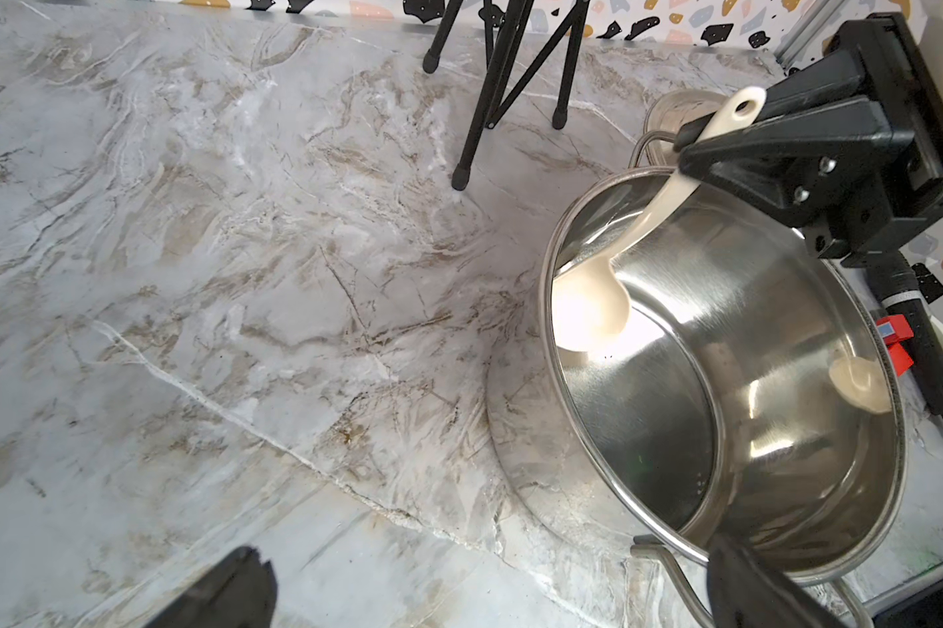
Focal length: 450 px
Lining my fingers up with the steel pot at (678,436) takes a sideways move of 18.4 cm right.
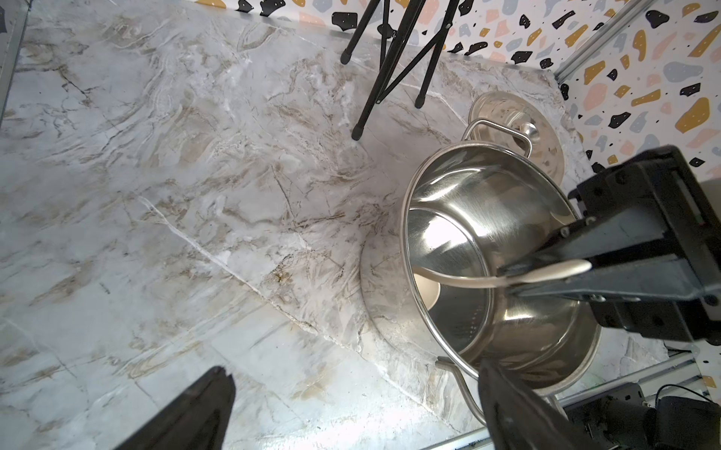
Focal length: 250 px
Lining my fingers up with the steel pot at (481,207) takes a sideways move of 21.0 cm right.
